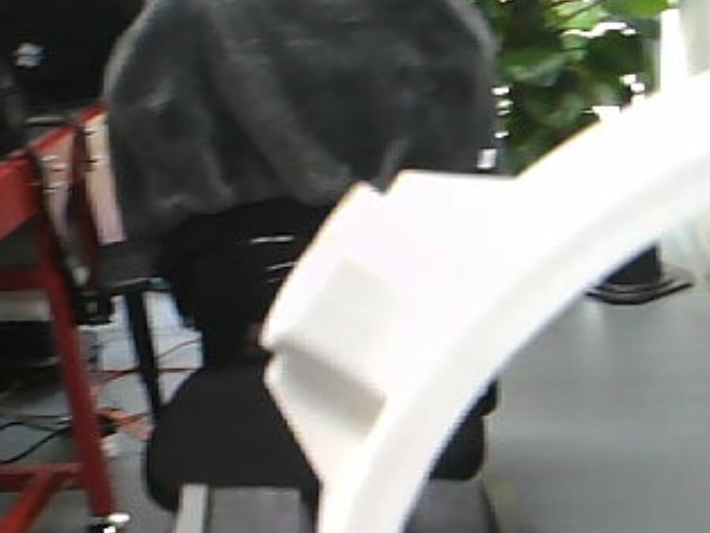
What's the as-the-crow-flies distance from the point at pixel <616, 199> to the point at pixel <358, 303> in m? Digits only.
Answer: 0.02
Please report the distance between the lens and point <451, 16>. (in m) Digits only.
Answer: 1.78
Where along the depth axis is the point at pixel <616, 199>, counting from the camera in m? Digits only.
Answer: 0.08
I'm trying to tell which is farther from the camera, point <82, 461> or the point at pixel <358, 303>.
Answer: point <82, 461>
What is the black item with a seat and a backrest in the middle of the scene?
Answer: It is an office chair.
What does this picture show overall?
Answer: A curved white plastic-looking part fills the foreground, with an office chair, a red-framed table or rack, and a leafy plant behind it on a grey floor.
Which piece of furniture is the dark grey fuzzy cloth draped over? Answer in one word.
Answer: Chair
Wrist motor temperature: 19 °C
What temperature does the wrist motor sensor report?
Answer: The wrist motor sensor reports 19 °C.
